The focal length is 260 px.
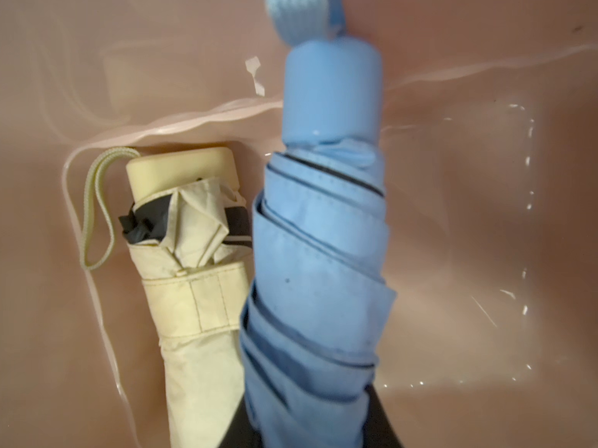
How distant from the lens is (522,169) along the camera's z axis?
0.149 meters

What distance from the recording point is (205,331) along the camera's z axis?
127 mm

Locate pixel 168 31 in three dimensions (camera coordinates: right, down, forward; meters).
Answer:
(-0.037, -0.050, 0.071)

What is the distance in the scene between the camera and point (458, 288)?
0.168 metres

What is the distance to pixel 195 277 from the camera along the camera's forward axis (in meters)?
0.123

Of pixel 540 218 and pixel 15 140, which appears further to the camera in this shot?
pixel 540 218

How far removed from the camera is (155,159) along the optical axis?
0.366 ft

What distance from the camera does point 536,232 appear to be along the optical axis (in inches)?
6.16

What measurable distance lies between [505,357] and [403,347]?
0.065 m

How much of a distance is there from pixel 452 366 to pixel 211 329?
0.161 m

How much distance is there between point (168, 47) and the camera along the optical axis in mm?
77

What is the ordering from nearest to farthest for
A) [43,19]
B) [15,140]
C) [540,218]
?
[43,19]
[15,140]
[540,218]

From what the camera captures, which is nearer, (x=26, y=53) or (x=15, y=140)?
(x=26, y=53)

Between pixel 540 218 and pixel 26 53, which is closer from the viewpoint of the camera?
pixel 26 53

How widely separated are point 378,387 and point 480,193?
0.138 m

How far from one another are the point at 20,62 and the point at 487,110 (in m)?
0.198

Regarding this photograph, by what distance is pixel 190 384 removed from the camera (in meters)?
0.127

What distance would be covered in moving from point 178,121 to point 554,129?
19.5 centimetres

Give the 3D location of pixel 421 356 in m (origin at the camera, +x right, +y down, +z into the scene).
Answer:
(0.083, 0.084, 0.178)

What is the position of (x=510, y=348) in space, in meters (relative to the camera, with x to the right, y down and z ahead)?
(0.138, 0.076, 0.172)

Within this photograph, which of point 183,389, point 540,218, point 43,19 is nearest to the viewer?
point 43,19

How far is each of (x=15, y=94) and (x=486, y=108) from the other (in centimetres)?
20.4

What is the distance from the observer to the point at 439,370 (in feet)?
0.586
